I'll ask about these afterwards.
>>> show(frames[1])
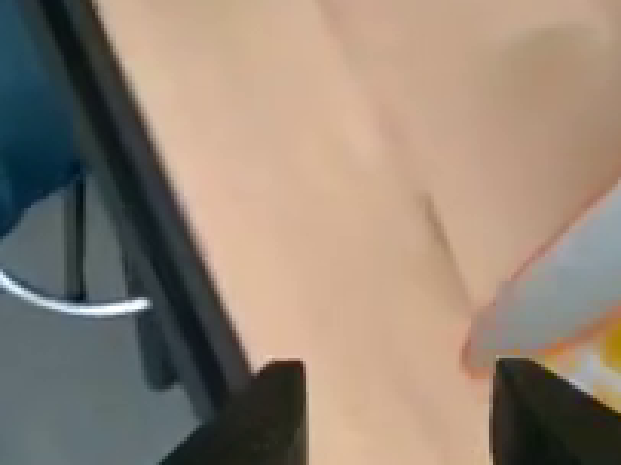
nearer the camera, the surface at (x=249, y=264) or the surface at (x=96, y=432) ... surface at (x=249, y=264)
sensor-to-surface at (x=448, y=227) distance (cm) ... 20.5
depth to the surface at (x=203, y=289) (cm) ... 23.4
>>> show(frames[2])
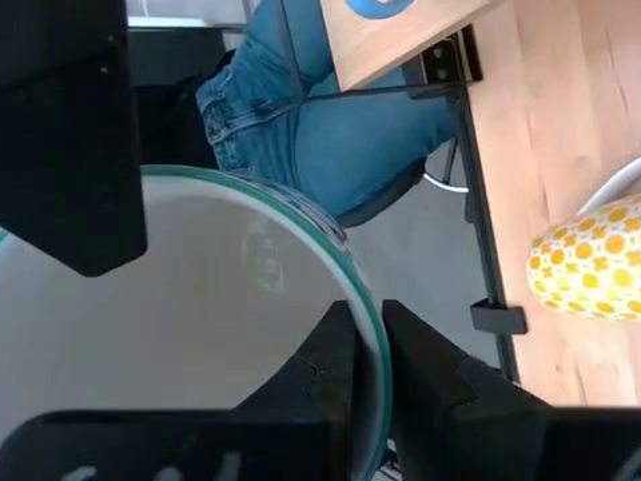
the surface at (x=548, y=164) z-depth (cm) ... 34.7
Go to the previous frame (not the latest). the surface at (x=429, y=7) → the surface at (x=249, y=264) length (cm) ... 7.1
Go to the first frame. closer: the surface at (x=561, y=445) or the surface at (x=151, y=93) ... surface at (x=561, y=445)
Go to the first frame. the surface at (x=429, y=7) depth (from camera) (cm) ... 19.7
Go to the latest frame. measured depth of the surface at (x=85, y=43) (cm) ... 7.0
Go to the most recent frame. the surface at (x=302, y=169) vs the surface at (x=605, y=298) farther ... surface at (x=302, y=169)
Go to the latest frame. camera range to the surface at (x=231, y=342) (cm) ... 13.8
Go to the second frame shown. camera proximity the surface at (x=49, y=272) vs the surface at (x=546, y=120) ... surface at (x=49, y=272)
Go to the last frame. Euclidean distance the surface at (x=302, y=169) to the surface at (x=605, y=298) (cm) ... 52.6
